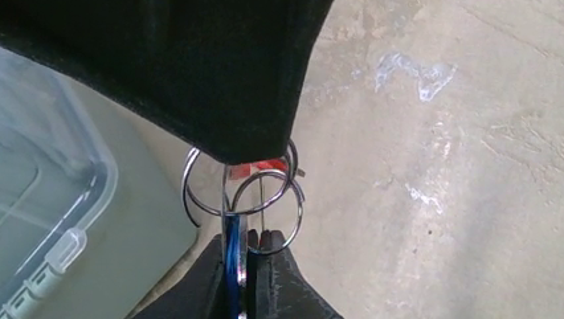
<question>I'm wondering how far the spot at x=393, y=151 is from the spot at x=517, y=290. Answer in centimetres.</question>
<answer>11.6 centimetres</answer>
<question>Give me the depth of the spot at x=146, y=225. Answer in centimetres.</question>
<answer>37.7 centimetres</answer>
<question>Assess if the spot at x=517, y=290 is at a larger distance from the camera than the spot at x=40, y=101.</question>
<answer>no</answer>
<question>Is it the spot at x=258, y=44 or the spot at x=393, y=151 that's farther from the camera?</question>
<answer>the spot at x=393, y=151</answer>
